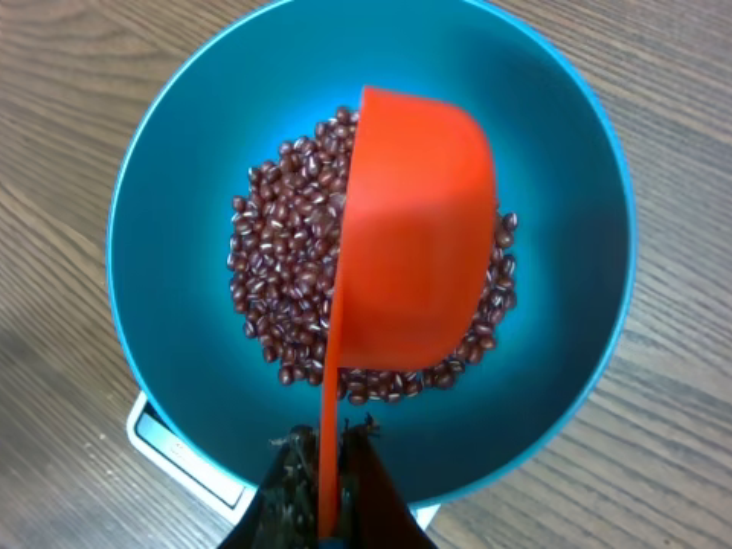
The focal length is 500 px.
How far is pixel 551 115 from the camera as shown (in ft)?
0.529

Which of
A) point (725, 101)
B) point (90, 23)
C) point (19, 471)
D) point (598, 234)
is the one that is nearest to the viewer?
point (598, 234)

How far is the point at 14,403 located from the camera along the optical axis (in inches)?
11.04

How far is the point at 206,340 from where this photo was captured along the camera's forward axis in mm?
195

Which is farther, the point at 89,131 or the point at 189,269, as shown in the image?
the point at 89,131

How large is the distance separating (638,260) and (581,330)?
10.3 centimetres

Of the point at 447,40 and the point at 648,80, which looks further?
the point at 648,80

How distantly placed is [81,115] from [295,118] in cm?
16.8

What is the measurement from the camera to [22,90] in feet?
0.986

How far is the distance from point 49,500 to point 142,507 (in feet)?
0.196

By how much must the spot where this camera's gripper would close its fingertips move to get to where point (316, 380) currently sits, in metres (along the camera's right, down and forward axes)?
(-0.015, 0.009, 0.108)

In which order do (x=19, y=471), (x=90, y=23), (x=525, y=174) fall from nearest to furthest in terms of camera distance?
(x=525, y=174), (x=19, y=471), (x=90, y=23)

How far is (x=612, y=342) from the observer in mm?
136

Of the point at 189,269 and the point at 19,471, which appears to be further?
the point at 19,471

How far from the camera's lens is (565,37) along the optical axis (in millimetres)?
251

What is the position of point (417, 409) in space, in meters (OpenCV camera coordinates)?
(0.020, 0.053, 0.196)

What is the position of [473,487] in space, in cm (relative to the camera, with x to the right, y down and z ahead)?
(3.0, 5.9, 13.9)

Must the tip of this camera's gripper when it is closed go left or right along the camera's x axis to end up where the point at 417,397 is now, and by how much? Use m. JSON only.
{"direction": "right", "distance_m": 0.026}

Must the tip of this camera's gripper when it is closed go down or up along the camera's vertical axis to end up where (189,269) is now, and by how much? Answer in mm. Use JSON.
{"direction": "up", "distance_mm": 37}

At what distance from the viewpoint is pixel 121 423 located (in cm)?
26.8

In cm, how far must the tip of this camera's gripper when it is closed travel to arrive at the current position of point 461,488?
6.1

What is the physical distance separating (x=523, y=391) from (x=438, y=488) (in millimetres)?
46

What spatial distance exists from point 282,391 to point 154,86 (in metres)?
0.202

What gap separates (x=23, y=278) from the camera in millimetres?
287

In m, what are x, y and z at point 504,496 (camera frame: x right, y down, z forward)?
(0.064, 0.104, 0.234)

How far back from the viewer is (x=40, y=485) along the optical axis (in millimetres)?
273

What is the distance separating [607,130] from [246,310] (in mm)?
148
